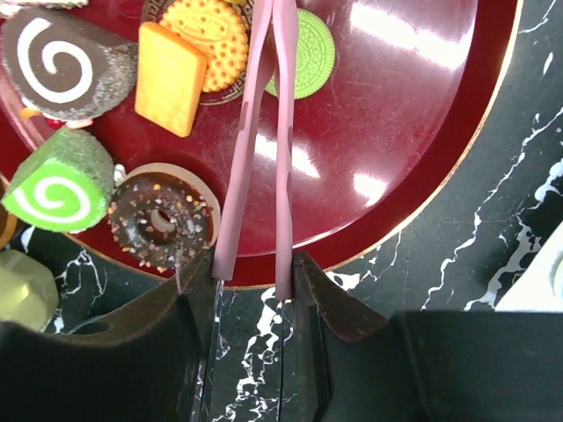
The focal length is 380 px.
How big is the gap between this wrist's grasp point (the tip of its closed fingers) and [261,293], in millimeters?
143

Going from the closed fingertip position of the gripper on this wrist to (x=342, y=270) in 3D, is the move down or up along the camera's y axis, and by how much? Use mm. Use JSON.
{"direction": "down", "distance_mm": 23}

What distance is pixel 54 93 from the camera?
0.193m

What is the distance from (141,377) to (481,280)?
0.255m

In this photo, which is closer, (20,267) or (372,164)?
(372,164)

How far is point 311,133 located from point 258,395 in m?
0.241

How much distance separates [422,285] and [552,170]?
0.105 m

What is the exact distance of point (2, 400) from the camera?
3.4 centimetres

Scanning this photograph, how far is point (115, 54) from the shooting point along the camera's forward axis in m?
0.186

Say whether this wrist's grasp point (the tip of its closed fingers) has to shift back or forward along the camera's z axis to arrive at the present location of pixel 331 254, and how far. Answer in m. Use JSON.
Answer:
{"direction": "forward", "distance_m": 0.092}

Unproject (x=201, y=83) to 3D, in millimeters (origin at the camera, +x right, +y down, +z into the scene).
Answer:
(-42, -67, 199)

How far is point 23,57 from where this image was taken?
0.185m

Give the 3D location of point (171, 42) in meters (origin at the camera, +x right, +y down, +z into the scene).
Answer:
(-0.054, -0.082, 0.184)

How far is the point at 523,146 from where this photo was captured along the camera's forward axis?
219 mm

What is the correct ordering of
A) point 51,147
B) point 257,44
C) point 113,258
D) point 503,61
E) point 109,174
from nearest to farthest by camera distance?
1. point 257,44
2. point 503,61
3. point 51,147
4. point 109,174
5. point 113,258

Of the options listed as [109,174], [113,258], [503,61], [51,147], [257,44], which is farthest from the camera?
[113,258]

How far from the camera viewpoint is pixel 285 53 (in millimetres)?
139

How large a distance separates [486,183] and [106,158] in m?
0.228

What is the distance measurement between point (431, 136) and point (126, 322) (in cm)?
19.4

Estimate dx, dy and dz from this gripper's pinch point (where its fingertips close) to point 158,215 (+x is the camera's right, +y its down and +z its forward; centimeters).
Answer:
(-6.5, -1.6, 8.7)

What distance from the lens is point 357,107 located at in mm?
215

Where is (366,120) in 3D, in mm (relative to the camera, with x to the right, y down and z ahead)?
(48, -52, 218)

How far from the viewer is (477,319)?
0.034m

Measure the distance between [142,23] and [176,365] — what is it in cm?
16.7

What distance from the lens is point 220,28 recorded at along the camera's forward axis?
190mm

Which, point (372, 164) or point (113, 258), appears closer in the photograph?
point (372, 164)

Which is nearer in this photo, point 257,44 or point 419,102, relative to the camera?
point 257,44
